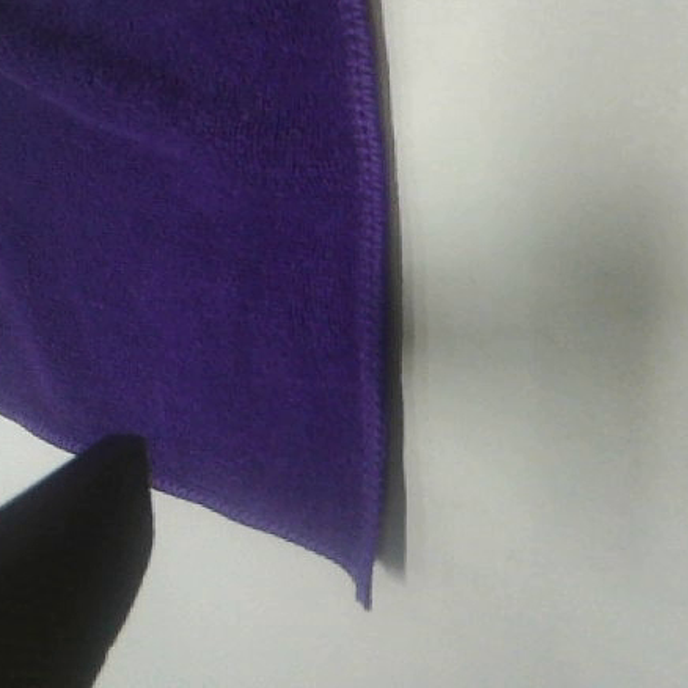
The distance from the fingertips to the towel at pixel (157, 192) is 0.09 m.
